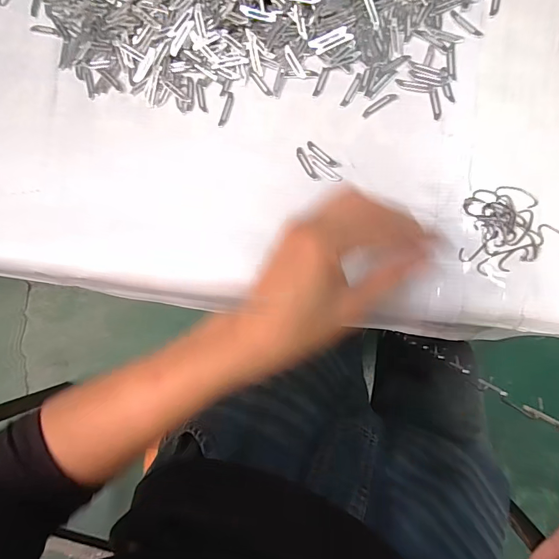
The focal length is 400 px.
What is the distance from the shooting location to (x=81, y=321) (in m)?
1.189

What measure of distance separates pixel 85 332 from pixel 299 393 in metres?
0.994

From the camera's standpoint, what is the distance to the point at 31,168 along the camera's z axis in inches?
14.84

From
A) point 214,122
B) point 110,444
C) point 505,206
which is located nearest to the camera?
point 110,444

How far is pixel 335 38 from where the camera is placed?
33.8 cm

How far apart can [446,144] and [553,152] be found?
0.269 ft

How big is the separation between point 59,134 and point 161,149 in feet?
0.331

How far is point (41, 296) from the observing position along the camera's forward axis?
3.944ft

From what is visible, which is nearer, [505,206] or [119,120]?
[505,206]

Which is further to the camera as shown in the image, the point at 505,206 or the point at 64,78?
the point at 64,78

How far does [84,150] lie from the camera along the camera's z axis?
1.219ft

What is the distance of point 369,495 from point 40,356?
1.172 metres

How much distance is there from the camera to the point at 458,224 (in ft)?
1.080

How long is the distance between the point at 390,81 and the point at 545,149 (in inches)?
5.35

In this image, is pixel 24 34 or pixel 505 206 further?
pixel 24 34

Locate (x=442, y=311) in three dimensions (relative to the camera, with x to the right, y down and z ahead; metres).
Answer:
(0.135, 0.026, 0.336)

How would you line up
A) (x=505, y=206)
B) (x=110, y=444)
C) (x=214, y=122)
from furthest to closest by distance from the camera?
1. (x=214, y=122)
2. (x=505, y=206)
3. (x=110, y=444)

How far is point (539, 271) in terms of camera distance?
0.320 metres

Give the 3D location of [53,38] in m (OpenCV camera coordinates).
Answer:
(-0.216, -0.230, 0.372)

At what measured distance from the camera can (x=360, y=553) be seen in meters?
0.316

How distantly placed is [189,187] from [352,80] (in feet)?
0.562

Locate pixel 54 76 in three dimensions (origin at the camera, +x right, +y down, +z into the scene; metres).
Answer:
(-0.214, -0.193, 0.373)

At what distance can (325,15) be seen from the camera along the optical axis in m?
0.333
